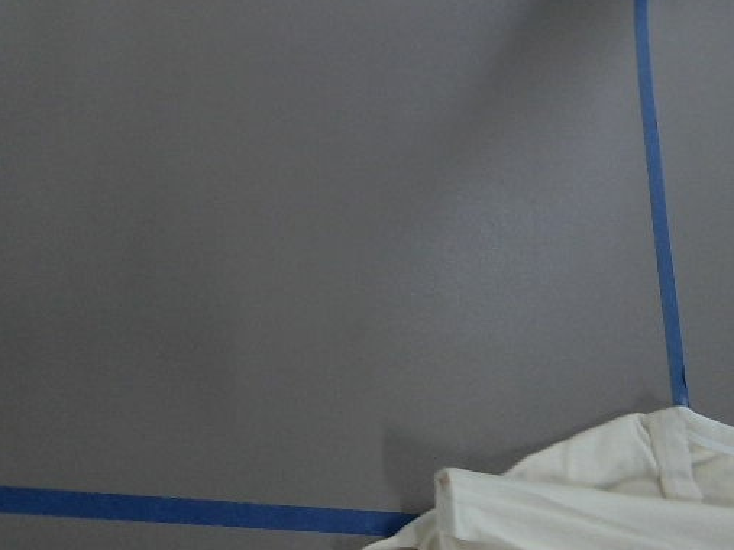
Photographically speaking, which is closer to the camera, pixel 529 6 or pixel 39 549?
pixel 39 549

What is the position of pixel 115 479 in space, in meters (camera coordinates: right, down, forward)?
(-0.104, 0.085, 0.276)

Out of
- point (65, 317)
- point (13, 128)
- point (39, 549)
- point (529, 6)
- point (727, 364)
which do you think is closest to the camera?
point (39, 549)

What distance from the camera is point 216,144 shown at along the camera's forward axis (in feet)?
1.11

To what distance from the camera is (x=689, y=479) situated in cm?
33.2

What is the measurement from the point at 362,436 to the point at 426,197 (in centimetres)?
13.0

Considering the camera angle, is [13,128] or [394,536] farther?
[13,128]

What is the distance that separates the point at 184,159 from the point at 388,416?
15.9 centimetres

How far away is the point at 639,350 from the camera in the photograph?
1.161 feet

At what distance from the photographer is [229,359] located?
30.3 centimetres

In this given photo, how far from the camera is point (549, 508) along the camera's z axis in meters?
0.31

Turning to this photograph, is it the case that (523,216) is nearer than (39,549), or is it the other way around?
(39,549)

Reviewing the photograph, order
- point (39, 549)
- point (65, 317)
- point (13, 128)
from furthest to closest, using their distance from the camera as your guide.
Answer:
1. point (13, 128)
2. point (65, 317)
3. point (39, 549)

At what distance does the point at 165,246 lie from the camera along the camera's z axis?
1.031ft

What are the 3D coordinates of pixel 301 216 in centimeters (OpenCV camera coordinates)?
(-3.2, -2.9, 33.6)

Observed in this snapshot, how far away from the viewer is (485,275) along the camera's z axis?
13.74 inches

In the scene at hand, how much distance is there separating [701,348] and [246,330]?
9.58 inches

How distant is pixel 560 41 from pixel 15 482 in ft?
1.23

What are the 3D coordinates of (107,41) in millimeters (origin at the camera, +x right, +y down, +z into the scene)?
(-132, -119, 344)

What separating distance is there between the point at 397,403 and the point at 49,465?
0.15 metres

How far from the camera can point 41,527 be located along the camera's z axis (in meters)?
0.26

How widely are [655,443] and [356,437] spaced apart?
0.15m

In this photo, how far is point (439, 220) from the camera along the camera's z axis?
0.35 m
